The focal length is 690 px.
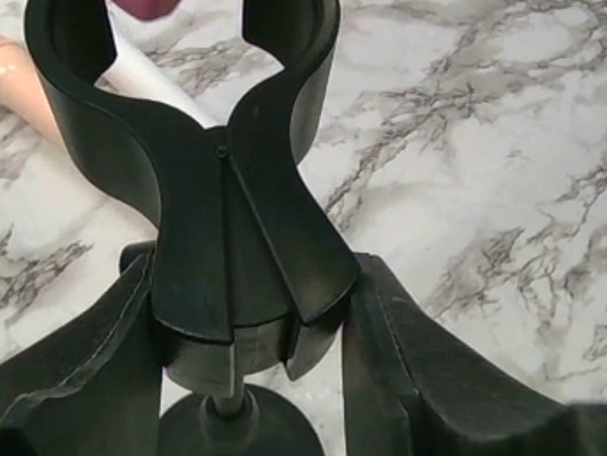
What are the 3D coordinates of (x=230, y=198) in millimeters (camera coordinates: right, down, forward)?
(-14, -6, 128)

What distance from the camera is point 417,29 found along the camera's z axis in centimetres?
59.8

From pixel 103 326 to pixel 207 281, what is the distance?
2.2 centimetres

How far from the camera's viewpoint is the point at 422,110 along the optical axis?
21.83 inches

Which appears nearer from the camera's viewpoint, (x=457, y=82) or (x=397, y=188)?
(x=397, y=188)

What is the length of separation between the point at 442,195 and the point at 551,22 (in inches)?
8.90

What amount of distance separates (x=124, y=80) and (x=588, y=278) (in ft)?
1.20

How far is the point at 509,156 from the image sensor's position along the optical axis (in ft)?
1.77

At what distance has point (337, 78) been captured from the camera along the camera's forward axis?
56.3cm

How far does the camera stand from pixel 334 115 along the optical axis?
0.54 m

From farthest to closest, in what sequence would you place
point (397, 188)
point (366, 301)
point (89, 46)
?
1. point (397, 188)
2. point (89, 46)
3. point (366, 301)

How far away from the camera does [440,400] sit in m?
0.07

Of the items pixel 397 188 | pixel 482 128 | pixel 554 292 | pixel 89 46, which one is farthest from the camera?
pixel 482 128

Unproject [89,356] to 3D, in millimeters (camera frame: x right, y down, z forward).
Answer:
(-28, 17, 91)

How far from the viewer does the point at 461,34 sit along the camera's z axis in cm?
60.0

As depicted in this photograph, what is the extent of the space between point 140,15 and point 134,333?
81 millimetres

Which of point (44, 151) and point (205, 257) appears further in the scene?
point (44, 151)

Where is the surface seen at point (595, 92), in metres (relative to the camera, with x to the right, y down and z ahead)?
(0.247, -0.114, 0.578)

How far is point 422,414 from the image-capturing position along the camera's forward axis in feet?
0.23

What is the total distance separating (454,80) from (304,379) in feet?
0.93

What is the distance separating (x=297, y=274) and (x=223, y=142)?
0.03 metres

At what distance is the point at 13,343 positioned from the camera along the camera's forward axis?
1.430 feet
